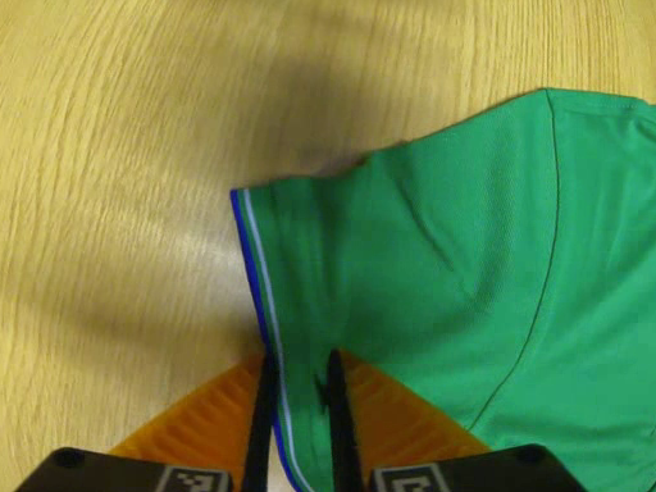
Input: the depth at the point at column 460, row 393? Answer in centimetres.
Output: 15.5 cm, roughly.
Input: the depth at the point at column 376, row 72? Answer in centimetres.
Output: 14.5 cm, roughly.
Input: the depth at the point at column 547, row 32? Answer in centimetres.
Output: 15.1 cm, roughly.
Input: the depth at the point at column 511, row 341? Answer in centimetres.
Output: 15.7 cm, roughly.
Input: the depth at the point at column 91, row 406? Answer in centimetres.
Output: 14.4 cm, roughly.
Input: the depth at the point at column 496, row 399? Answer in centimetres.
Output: 15.8 cm, roughly.
